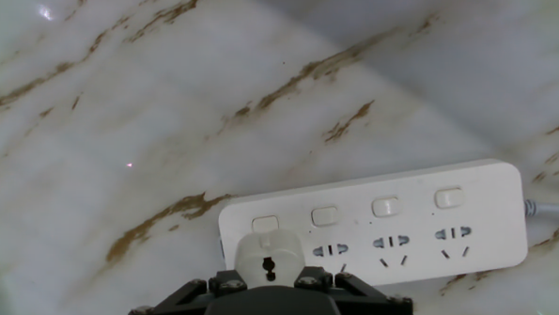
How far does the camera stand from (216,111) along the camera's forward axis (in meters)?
0.319

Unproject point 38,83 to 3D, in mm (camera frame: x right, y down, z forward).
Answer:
(-182, -56, 321)

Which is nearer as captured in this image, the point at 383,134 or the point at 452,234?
the point at 452,234

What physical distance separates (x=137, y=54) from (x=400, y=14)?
0.194m

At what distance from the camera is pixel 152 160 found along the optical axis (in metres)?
0.324

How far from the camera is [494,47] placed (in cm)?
30.8

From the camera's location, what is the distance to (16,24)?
0.317m

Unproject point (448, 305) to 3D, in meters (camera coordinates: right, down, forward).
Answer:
(0.130, 0.114, 0.327)

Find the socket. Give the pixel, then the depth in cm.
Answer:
[412, 225], 29.2 cm

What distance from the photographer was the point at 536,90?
310 millimetres

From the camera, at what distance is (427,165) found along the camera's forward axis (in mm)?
318

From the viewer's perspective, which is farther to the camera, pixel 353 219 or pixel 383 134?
pixel 383 134

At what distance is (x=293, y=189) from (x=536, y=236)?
7.32 inches

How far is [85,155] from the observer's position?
32.5 cm

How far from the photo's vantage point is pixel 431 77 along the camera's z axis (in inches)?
12.27

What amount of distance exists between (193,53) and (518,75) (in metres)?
0.236

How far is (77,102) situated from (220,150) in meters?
0.114
